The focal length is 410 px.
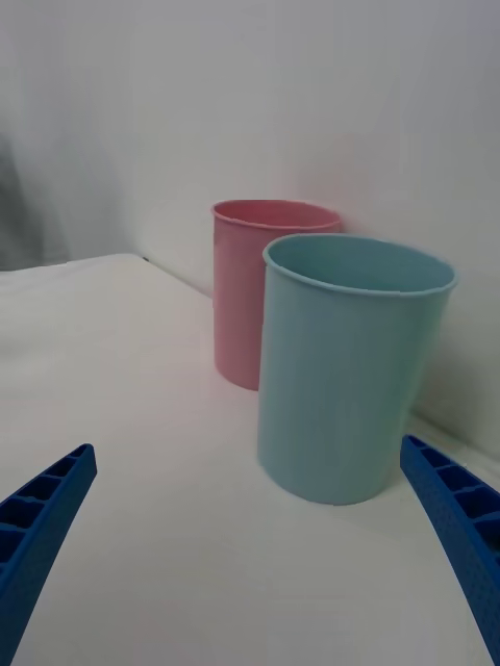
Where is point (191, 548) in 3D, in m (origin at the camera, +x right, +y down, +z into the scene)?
(-0.046, 0.181, 0.345)

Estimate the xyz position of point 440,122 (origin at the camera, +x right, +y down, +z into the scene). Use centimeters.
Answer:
(19.9, -22.0, 41.5)

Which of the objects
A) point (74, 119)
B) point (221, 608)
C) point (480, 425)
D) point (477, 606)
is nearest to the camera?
point (477, 606)

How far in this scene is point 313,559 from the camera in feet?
1.12

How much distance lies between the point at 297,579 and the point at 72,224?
1.28m

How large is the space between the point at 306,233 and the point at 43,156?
4.173 feet

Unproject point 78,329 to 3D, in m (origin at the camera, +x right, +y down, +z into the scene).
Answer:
(-0.278, -0.011, 0.679)

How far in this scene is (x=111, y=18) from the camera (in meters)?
0.82

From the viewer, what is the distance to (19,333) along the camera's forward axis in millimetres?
657

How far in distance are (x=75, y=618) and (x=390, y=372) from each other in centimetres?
29.5

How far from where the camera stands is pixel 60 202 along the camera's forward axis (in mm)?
1331

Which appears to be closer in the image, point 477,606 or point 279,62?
point 477,606

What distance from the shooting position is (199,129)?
0.71 meters

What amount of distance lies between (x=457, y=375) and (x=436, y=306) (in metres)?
0.21

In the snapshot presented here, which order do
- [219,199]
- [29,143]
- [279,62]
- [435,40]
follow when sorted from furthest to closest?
[29,143]
[219,199]
[279,62]
[435,40]

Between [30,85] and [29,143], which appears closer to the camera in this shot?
[30,85]

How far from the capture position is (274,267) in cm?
32.3

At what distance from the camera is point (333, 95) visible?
0.50 m

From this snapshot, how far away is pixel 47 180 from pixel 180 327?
39.91 inches

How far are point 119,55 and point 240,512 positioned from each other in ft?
3.00

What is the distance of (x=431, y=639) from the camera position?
0.962 feet

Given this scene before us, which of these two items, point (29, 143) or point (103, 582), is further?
point (29, 143)

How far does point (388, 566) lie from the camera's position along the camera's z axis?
34.1cm
